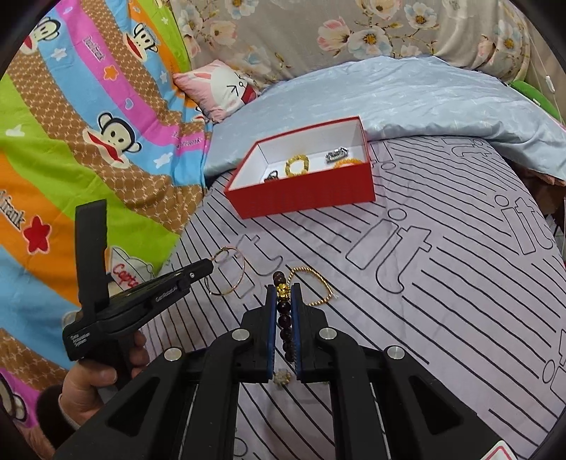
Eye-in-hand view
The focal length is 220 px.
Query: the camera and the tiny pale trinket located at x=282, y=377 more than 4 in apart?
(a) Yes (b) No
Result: (a) Yes
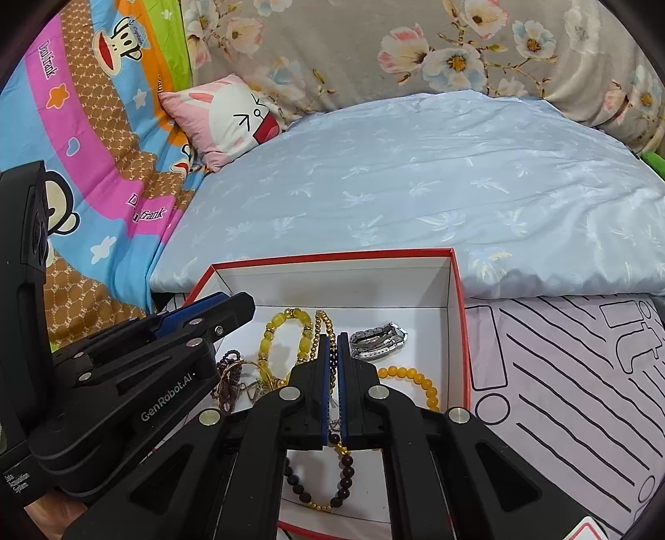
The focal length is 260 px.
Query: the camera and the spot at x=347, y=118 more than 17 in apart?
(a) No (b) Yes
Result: (b) Yes
